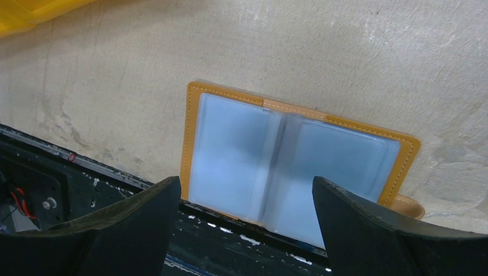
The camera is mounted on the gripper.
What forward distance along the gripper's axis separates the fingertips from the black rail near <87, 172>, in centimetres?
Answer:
about 7.0 centimetres
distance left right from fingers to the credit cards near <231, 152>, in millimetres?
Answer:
left: 11 millimetres
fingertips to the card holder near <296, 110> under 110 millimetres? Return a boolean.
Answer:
true
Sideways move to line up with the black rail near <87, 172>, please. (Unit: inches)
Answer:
left: 6.5 inches
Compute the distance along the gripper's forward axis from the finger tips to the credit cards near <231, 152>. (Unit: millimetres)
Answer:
about 41 millimetres
